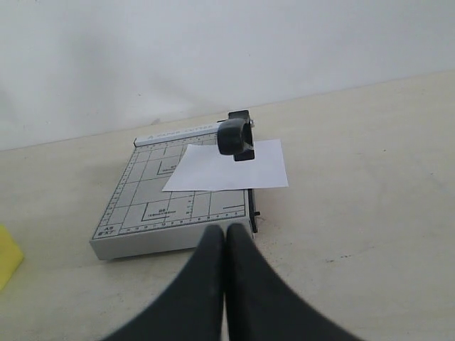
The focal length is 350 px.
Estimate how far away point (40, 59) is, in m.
0.65
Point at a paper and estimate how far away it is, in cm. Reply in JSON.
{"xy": [204, 170], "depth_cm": 45.6}
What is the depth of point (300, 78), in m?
0.65
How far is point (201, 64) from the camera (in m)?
0.65
